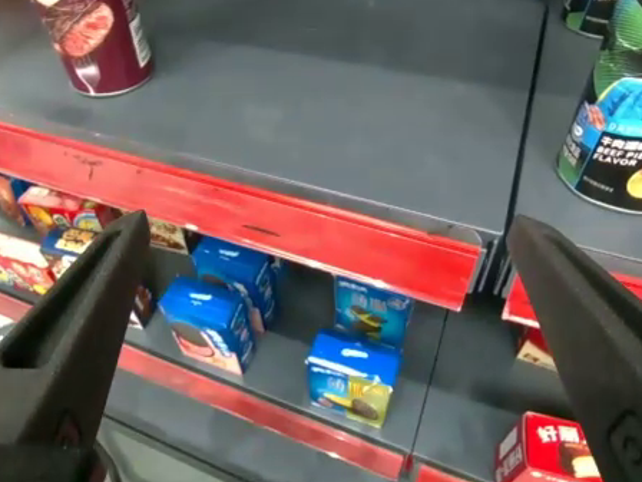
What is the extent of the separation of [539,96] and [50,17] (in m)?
0.332

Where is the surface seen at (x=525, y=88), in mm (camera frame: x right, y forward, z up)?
(139, 326, 105)

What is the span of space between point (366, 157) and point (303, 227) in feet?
0.194

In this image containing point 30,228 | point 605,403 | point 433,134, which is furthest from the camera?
point 30,228

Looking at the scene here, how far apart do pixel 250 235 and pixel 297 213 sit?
39mm

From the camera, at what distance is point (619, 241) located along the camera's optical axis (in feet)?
0.790

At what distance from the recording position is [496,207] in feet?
0.857

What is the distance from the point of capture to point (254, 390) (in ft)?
1.937

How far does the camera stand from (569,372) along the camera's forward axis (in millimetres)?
99

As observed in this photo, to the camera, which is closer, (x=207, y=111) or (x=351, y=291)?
(x=207, y=111)

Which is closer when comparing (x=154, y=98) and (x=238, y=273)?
(x=154, y=98)

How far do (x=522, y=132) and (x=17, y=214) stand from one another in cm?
81.3

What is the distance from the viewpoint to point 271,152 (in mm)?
300

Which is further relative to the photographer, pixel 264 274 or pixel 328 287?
pixel 328 287

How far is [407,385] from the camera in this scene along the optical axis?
23.51 inches

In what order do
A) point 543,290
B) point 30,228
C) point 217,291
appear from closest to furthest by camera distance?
point 543,290 < point 217,291 < point 30,228

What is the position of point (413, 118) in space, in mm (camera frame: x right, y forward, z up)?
(61, 313, 81)

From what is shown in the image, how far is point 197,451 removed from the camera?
2.261ft

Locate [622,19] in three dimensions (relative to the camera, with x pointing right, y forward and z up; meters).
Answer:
(0.128, 0.204, 0.094)

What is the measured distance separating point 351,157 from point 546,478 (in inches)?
14.26

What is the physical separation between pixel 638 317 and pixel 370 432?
514mm

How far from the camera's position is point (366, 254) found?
27.5 cm

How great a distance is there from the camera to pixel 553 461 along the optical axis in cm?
44.2
